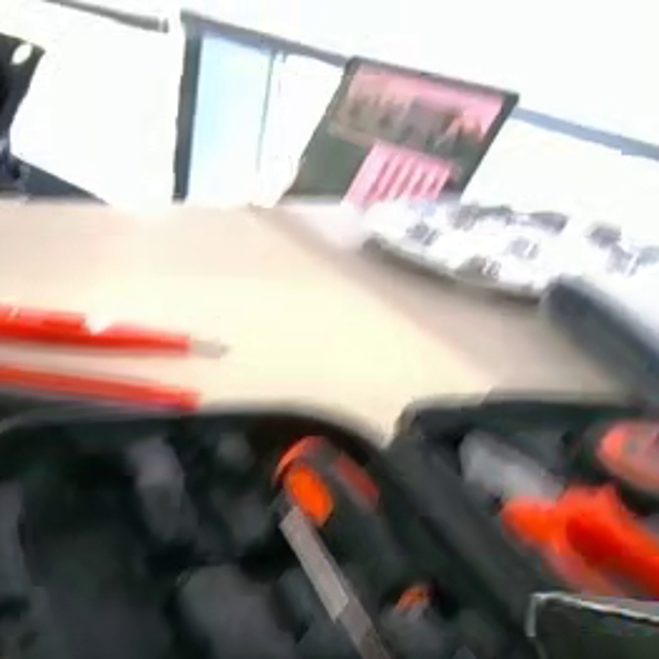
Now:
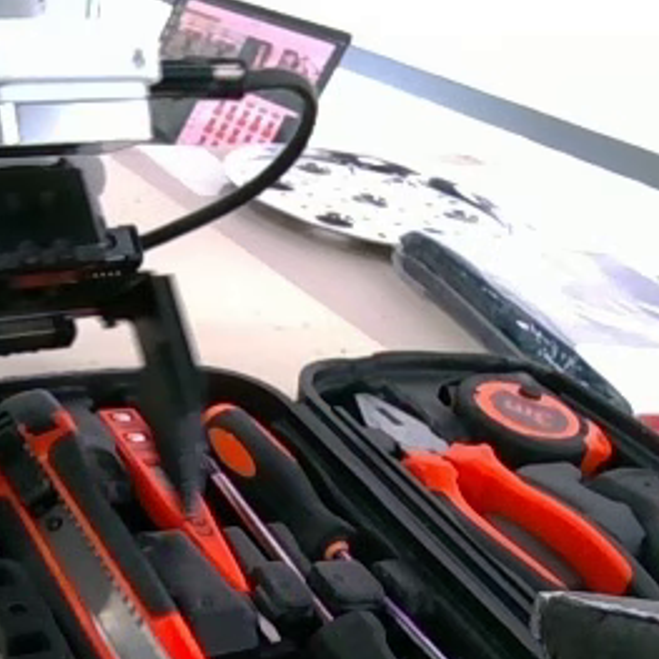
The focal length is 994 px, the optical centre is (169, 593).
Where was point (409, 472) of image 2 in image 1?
[506, 519]
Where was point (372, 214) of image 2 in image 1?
[522, 263]
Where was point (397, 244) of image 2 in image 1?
[543, 291]
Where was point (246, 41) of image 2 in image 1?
[413, 103]
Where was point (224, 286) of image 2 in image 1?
[344, 334]
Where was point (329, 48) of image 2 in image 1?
[496, 108]
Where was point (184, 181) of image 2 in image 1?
[328, 237]
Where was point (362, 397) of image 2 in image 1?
[468, 441]
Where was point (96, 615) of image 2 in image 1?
moved
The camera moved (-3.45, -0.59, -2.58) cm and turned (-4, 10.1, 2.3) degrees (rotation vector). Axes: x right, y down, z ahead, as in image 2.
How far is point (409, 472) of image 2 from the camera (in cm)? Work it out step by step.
Same point in image 1: (506, 519)
Lens distortion: small
Corrected for the turn = (506, 519) rotated by (4, -10.1, -2.3) degrees = (317, 444)
Parallax in x = 317 - 409 = -92 px
Pixels from centre = 317 - 169 = 148 px
Depth = (focal length × move right - pixels from centre × move ahead) / parallax = (994 × (-3.45) - 148 × (-2.58)) / (-92) = (-3429.3 - (-381.84)) / (-92) = -3047.46 / (-92) = 33.1 cm
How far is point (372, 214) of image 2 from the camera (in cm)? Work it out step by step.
Same point in image 1: (522, 263)
Lens distortion: small
Corrected for the turn = (522, 263) rotated by (4, -10.1, -2.3) degrees = (327, 190)
Parallax in x = 327 - 372 = -45 px
Pixels from centre = 327 - 169 = 158 px
Depth = (focal length × move right - pixels from centre × move ahead) / parallax = (994 × (-3.45) - 158 × (-2.58)) / (-45) = (-3429.3 - (-407.64)) / (-45) = -3021.66 / (-45) = 67.1 cm
